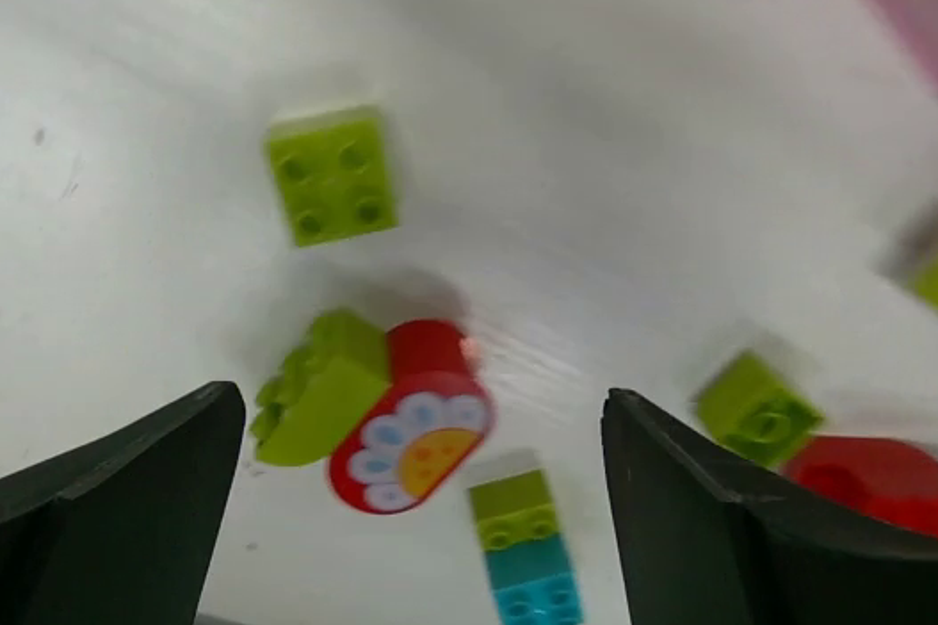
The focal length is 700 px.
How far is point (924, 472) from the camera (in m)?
0.272
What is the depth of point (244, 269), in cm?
22.2
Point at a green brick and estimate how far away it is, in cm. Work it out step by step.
Position in the image: (333, 175)
Edge pixels: (319, 114), (344, 240)
Size in pixels = √((344 − 319)² + (240 − 114)²) = 128 px
Physical size ≈ 3.8 cm
Distance from the camera = focal length × physical size / size in pixels = 700 × 3.8 / 128 = 20.8 cm
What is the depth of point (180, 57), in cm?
19.0
